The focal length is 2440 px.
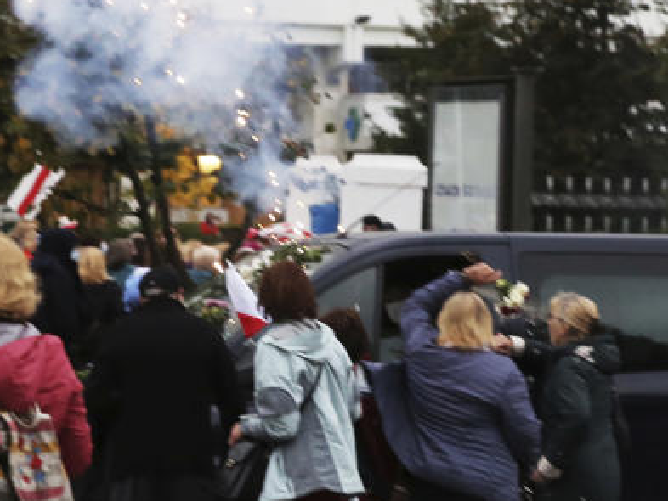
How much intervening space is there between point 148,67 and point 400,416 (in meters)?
7.88

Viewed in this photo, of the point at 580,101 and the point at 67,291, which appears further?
the point at 580,101

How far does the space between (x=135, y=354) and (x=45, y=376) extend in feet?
12.5

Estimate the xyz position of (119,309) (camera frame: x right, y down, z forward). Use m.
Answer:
(-1.45, 0.40, 16.49)

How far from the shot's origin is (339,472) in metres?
9.92

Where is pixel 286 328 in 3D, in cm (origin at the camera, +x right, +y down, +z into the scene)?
(-19, 32, 998)

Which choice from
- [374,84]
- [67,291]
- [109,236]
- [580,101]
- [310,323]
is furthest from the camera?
[374,84]

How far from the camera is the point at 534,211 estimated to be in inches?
852

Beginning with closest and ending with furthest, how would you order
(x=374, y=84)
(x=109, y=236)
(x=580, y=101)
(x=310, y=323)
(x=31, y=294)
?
(x=31, y=294) < (x=310, y=323) < (x=109, y=236) < (x=580, y=101) < (x=374, y=84)

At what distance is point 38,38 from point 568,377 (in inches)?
304

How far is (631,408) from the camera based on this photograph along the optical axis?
11.4 metres

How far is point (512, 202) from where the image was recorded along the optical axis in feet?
60.4

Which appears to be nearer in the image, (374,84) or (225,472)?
(225,472)

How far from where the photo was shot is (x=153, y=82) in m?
17.4

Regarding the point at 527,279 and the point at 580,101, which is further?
the point at 580,101

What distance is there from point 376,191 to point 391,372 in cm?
1947

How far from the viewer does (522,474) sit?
1068cm

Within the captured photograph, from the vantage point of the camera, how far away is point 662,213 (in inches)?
940

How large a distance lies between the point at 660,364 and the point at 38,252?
5757mm

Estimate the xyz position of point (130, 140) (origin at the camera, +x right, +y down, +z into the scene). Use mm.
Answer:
(-1417, -768, 16926)

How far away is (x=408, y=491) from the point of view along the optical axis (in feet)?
33.9

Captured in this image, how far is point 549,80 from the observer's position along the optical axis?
3884cm

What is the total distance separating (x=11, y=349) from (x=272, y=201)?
12402mm
